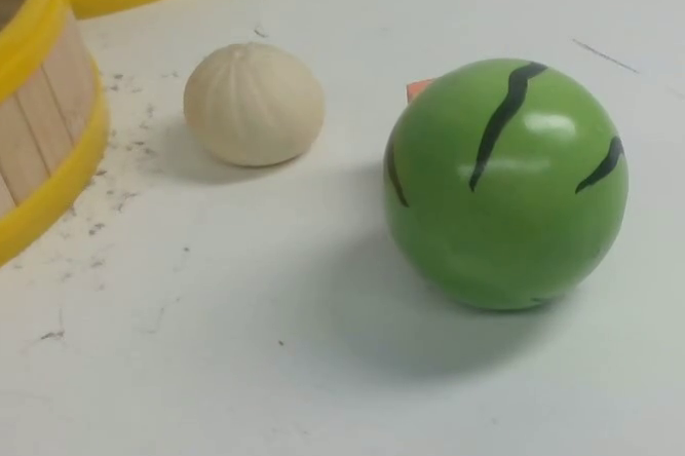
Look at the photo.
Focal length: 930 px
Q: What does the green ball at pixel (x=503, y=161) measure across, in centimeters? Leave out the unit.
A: 7.2
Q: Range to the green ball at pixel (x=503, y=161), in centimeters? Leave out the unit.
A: 25.5
